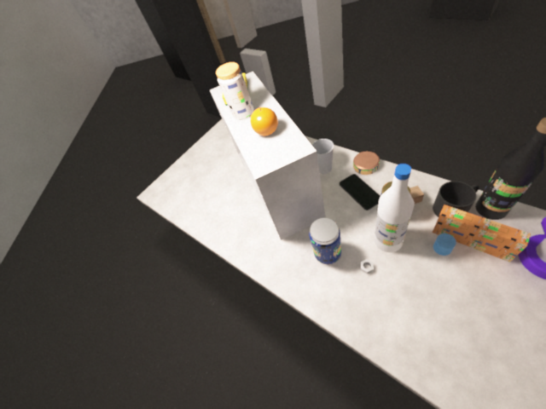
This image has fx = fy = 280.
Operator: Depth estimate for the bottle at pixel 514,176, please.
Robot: 25.2 in
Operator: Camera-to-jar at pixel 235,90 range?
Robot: 28.4 in
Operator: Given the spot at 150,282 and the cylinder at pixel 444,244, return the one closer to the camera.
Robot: the cylinder at pixel 444,244
